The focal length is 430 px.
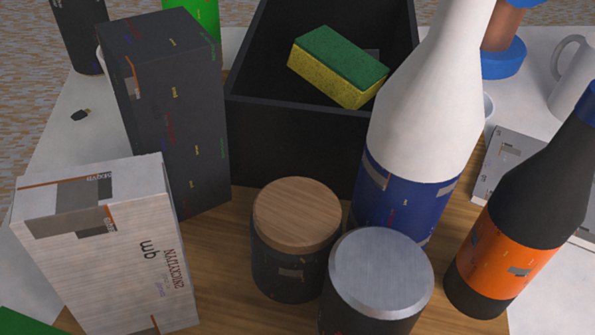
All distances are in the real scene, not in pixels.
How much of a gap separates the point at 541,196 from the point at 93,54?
1.856ft

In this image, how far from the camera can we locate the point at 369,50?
55.7cm

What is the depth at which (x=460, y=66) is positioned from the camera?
0.252 m

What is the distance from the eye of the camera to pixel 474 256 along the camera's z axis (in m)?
0.350

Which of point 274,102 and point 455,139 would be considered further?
point 274,102

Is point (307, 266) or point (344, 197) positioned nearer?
point (307, 266)

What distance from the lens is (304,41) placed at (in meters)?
0.495

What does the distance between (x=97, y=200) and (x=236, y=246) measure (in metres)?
0.206

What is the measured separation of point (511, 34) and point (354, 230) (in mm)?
501

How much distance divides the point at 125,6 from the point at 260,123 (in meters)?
2.087

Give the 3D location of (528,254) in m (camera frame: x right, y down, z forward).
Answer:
(0.169, 0.064, 0.311)

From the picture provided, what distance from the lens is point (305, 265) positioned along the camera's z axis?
33.5cm

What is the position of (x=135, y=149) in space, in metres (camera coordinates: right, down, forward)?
(-0.157, -0.018, 0.410)

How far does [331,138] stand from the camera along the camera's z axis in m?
0.416

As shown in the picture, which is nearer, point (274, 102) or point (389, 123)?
point (389, 123)

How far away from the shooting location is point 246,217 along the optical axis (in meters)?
0.454

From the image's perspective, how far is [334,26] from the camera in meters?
0.643

